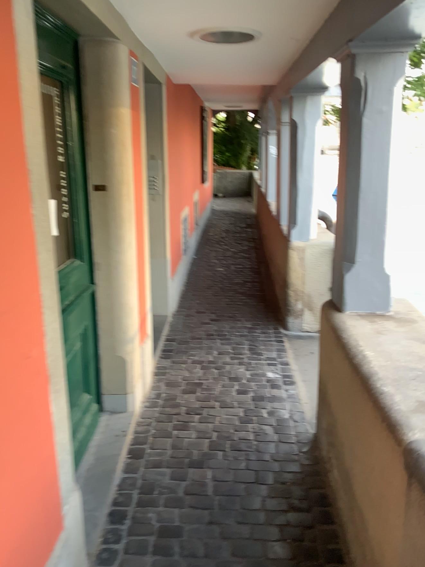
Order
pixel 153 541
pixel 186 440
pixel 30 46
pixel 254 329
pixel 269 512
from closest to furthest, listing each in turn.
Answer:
pixel 30 46
pixel 153 541
pixel 269 512
pixel 186 440
pixel 254 329

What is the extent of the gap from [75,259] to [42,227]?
3.33 ft

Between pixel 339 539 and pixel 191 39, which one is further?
pixel 191 39

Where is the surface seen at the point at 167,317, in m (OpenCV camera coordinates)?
(-0.39, 0.29, 4.48)

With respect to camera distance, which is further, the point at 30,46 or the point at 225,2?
the point at 225,2

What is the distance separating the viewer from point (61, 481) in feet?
5.14

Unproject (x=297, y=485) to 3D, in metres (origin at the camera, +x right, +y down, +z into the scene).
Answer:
(0.38, 0.90, 2.30)

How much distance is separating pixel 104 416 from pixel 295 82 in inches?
106

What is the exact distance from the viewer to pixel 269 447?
2.59m

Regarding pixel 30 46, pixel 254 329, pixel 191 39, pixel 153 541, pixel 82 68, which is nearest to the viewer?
pixel 30 46

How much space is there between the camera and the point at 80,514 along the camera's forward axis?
1848 mm

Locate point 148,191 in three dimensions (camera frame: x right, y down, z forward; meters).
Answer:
(-0.51, -0.73, 4.06)

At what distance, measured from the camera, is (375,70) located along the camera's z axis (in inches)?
81.1

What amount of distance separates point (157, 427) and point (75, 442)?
1.74 feet

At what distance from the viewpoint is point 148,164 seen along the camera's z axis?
404cm

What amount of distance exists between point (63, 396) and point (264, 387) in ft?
6.20

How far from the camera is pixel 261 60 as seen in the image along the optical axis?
3.46 metres

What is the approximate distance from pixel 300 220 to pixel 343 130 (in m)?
1.79

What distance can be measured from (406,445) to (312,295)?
2863 millimetres

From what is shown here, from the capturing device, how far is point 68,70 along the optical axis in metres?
2.22

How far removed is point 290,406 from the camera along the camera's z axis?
3016 millimetres

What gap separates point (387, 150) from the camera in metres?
2.15

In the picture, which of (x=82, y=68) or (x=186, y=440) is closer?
(x=82, y=68)
